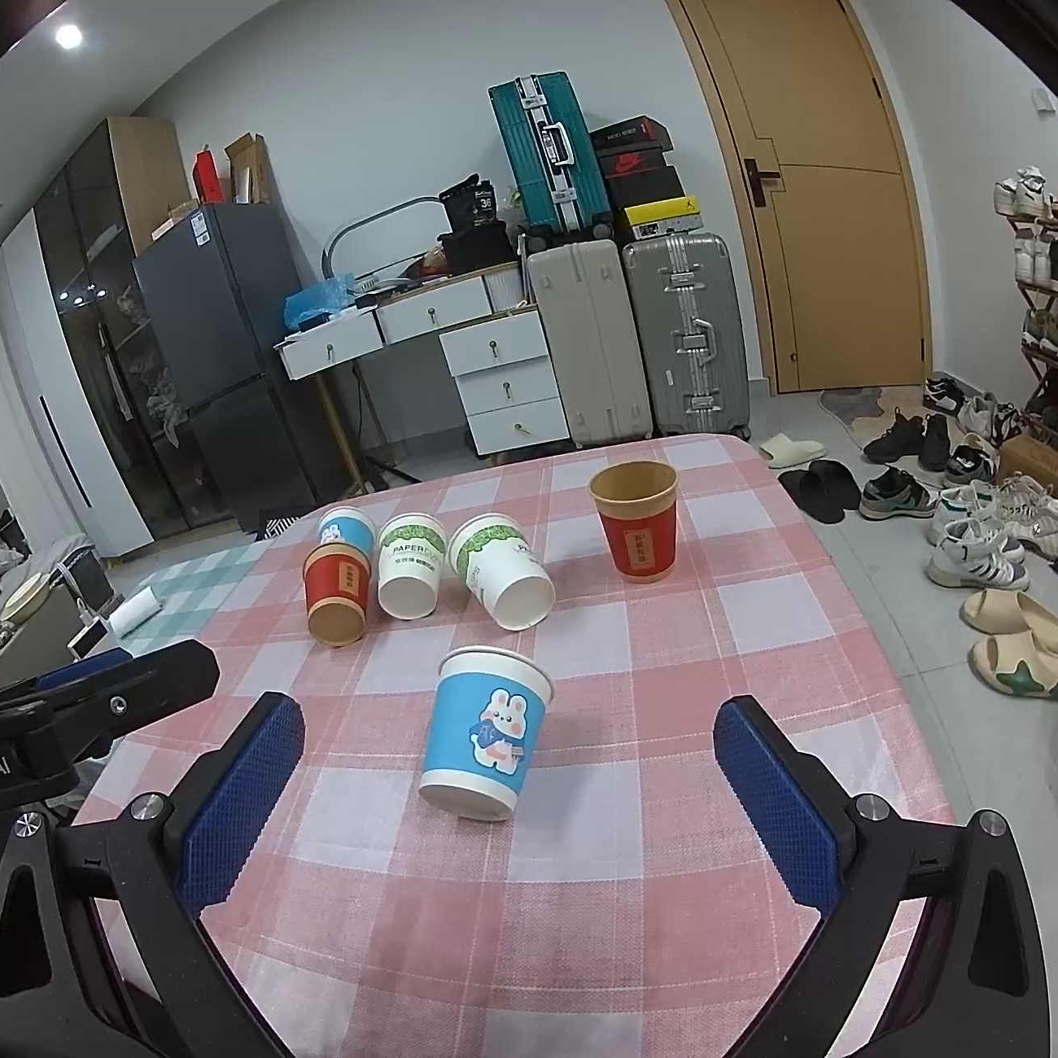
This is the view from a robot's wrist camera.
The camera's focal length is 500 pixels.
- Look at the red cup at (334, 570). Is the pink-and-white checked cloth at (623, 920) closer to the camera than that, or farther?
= closer
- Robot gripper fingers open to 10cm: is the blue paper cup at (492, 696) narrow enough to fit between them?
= Yes.
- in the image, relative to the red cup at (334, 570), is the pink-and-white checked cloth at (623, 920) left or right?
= right
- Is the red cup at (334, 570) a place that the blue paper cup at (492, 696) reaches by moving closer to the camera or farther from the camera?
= farther
